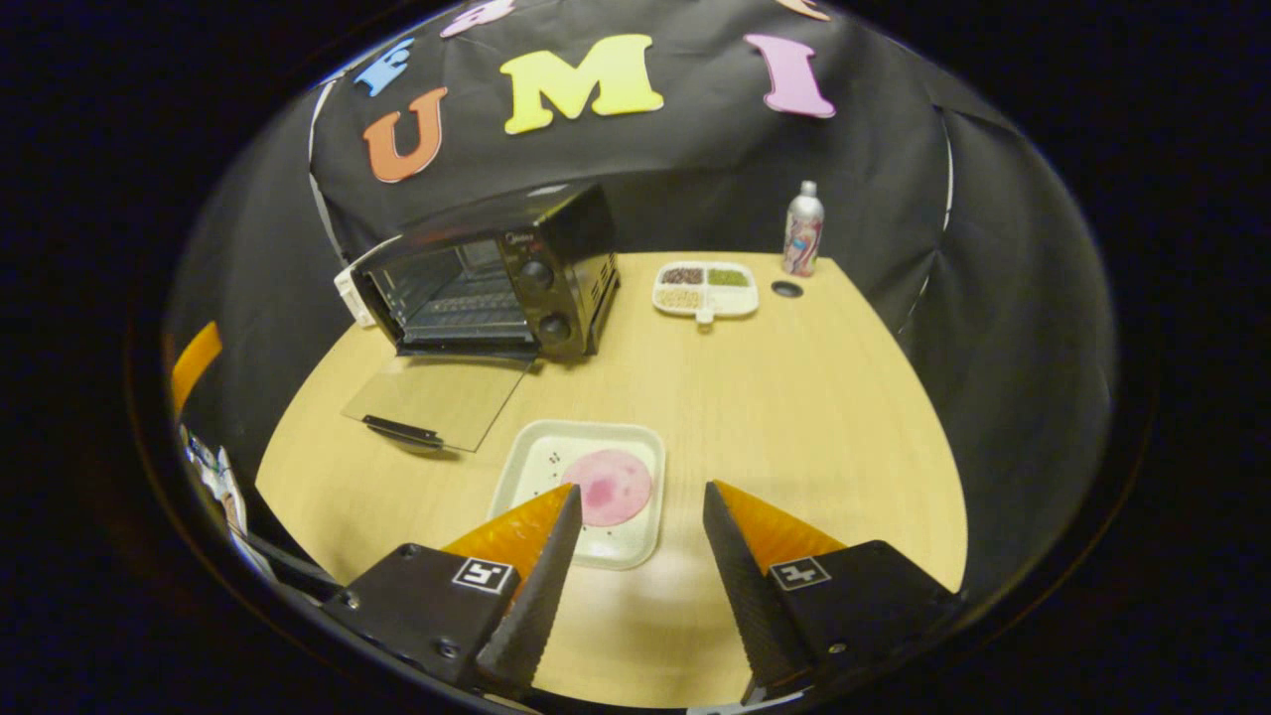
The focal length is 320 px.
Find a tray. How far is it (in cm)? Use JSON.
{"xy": [703, 301], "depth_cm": 42.2}
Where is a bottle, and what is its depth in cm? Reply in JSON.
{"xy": [805, 216], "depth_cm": 40.9}
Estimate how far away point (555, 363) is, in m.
0.373
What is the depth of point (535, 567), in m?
0.075
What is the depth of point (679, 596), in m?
0.169
